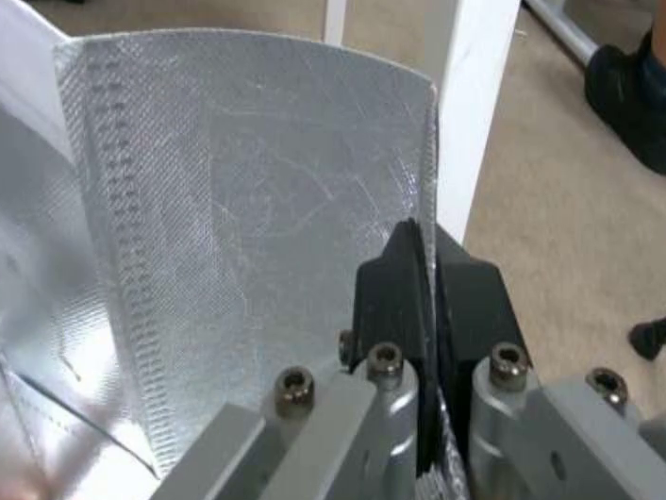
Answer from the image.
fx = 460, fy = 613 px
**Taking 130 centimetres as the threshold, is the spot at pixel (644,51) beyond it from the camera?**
No.

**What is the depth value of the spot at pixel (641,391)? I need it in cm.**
44.6 centimetres.

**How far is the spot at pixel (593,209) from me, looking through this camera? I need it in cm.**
66.0 centimetres.

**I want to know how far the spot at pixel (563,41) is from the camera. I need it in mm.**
1139 millimetres.

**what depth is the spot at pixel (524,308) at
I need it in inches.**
20.2 inches.

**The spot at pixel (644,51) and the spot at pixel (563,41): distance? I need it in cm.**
38.5 centimetres.

